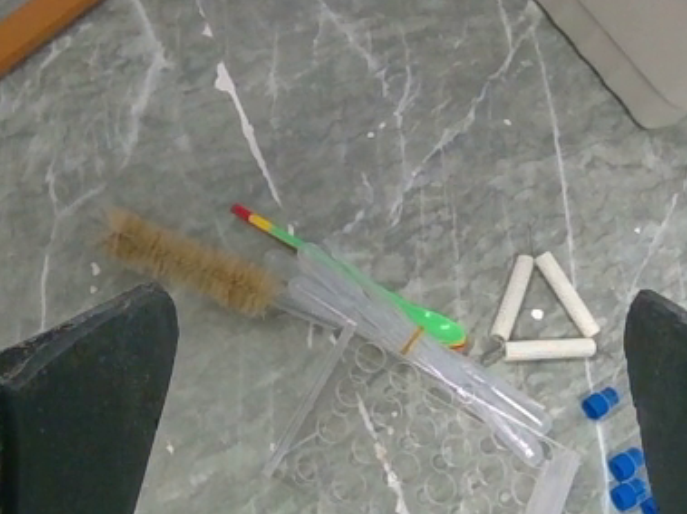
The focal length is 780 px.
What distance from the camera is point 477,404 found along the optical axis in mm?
413

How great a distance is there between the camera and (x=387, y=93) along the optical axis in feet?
1.59

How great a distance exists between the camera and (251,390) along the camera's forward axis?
0.40m

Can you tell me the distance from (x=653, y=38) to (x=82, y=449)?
1.432ft

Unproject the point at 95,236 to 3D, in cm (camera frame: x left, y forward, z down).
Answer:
(12.5, 41.4, -1.1)

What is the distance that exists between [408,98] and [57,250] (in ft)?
0.73

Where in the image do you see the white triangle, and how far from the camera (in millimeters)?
(541, 315), 444 millimeters

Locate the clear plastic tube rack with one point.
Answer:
(416, 433)

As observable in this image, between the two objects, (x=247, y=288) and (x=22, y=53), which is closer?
(x=247, y=288)

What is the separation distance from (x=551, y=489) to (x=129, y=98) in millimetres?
312

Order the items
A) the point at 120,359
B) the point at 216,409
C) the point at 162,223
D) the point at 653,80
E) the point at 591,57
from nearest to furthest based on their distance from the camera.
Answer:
the point at 120,359
the point at 216,409
the point at 162,223
the point at 653,80
the point at 591,57

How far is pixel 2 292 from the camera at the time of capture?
1.292 ft

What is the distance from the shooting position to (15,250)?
0.40 m

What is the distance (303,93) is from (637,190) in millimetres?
224

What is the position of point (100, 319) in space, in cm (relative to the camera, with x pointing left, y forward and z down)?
(3.7, 12.5, 0.9)

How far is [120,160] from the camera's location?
43.3 cm

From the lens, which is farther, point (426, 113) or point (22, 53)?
point (426, 113)

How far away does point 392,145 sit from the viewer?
0.47 meters

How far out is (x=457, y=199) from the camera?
465 millimetres
